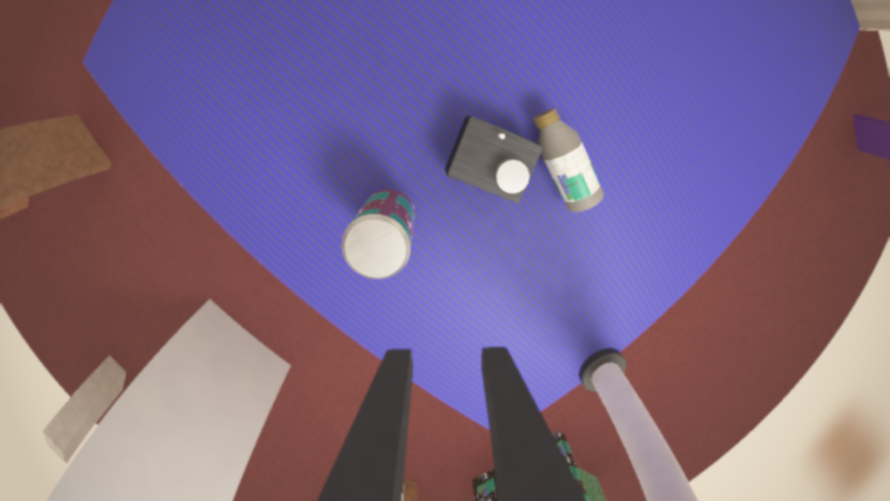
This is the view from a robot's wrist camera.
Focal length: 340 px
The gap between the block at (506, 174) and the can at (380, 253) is 5.7 centimeters.
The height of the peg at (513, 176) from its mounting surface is 1.4 centimeters.
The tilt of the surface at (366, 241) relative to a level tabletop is 0 degrees.
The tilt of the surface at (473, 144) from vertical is 90 degrees.
